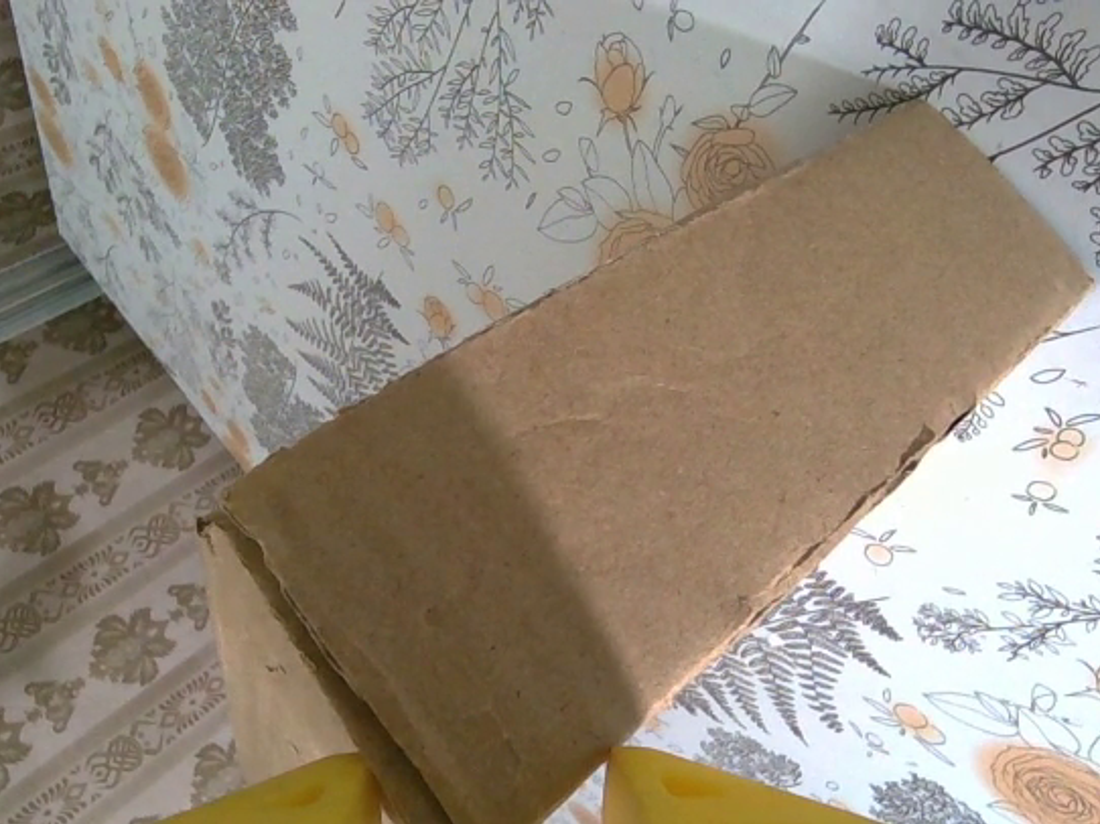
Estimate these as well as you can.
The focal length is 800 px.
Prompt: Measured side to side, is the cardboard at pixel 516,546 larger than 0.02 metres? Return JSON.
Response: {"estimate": true}

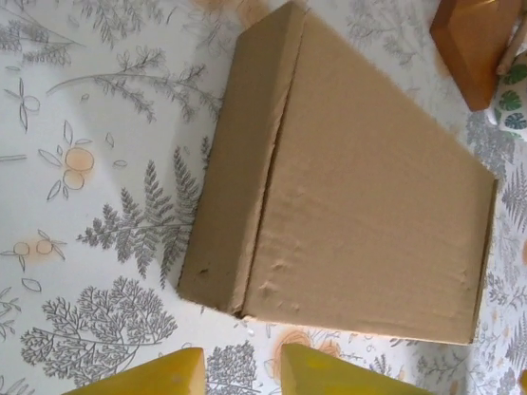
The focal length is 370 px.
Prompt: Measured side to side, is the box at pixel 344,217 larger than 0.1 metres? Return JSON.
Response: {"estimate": true}

